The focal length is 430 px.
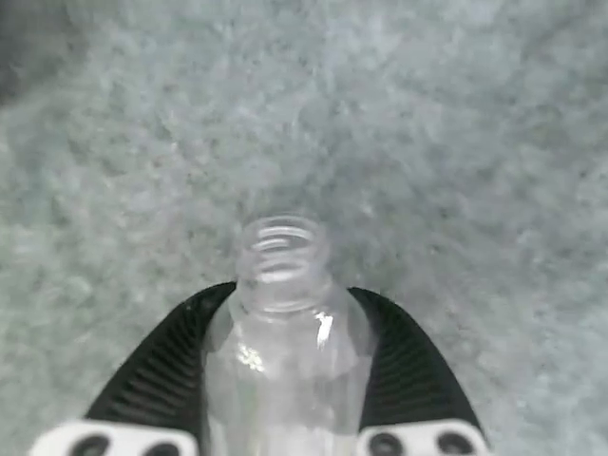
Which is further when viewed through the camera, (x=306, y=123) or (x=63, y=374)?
(x=63, y=374)

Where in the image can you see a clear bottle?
[282,332]

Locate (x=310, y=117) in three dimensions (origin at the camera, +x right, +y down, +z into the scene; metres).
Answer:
(-0.001, -0.028, 0.106)

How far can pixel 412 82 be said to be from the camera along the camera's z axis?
0.336ft

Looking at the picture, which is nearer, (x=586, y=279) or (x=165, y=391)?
(x=165, y=391)

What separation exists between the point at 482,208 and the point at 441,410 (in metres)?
0.055

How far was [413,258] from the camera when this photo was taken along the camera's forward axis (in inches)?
4.84

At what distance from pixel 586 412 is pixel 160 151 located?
0.532ft

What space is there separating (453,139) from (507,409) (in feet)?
0.324

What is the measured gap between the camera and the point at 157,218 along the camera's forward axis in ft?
0.390

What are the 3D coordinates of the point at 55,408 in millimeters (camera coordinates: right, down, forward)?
(-90, 63, 150)

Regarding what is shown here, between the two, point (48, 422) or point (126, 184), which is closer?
point (126, 184)

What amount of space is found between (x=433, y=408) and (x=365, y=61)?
3.05 inches

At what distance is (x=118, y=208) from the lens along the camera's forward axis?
0.118 m

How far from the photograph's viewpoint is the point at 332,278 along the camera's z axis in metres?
0.118

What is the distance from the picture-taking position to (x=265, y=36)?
0.324 feet

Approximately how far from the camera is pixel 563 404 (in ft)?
0.480

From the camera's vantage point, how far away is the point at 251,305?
11.3 cm
